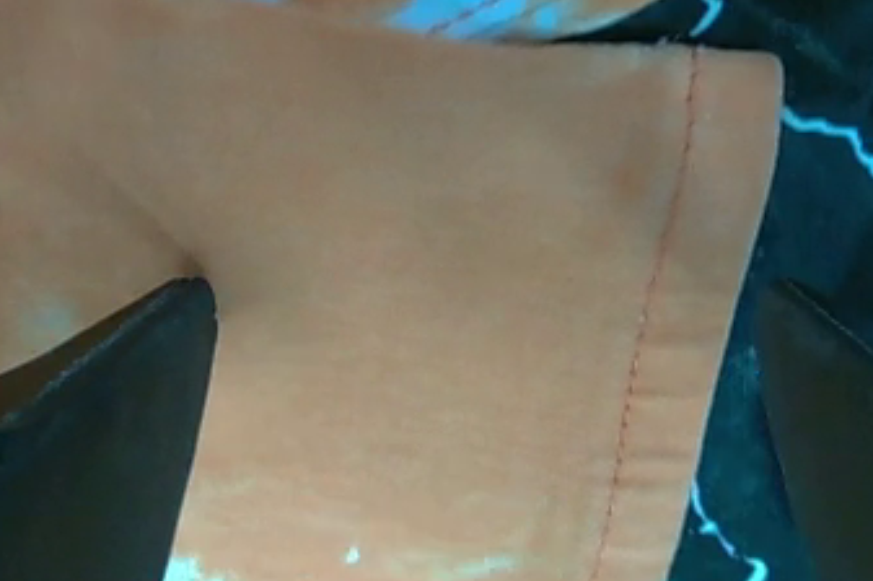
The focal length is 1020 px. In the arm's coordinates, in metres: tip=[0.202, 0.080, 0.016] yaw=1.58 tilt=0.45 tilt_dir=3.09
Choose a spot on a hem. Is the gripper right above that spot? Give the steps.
Hem: pixel (654, 320)
Where the gripper would land: (481, 282)
Gap right in the image ≈ 0.027 m
Gap up in the image ≈ -0.007 m
Image right, in the arm's axes = (cos(yaw), sin(yaw)) = (cos(1.58), sin(1.58)) = (-0.009, 1.000)
Image up, in the arm's axes = (-sin(yaw), cos(yaw)) = (-1.000, -0.009)
Move = gap right × image right + gap up × image up = 0.027 × (-0.009, 1.000) + (-0.007) × (-1.000, -0.009) = (0.007, 0.027) m
New position = tip + move = (0.202, 0.080) + (0.007, 0.027) = (0.209, 0.107) m
Distance to move = √(0.007² + 0.027²) = 0.028 m
Lined up (within 0.02 m)? 0.028 ≥ 0.02, so no
